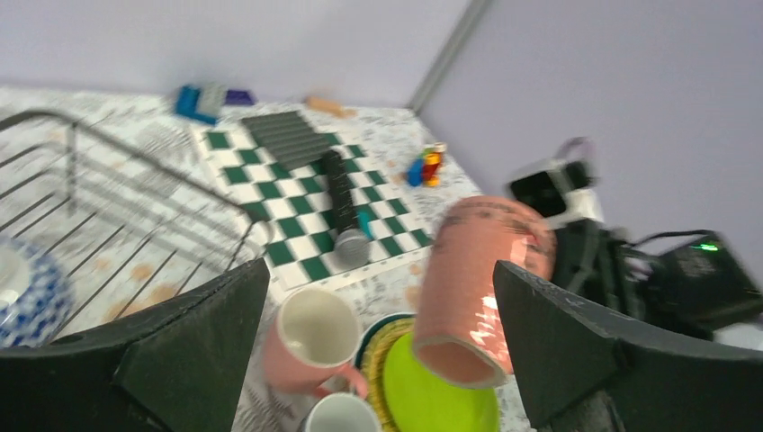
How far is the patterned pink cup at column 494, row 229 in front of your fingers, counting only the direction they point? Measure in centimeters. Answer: Looks like 4.4 cm.
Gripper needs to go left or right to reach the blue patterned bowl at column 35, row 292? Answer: Hmm, left.
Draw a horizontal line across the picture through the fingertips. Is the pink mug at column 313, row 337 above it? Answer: No.
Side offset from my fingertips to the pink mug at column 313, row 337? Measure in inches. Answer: 2.9 in left, more or less.
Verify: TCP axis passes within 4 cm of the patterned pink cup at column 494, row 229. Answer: No.
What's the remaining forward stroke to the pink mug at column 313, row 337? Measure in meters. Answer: Around 0.090 m to go.
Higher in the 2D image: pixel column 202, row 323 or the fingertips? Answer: In the 2D image, the fingertips appear higher than pixel column 202, row 323.
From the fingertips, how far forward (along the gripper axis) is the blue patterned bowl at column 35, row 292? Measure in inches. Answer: 2.7 in in the pointing direction.
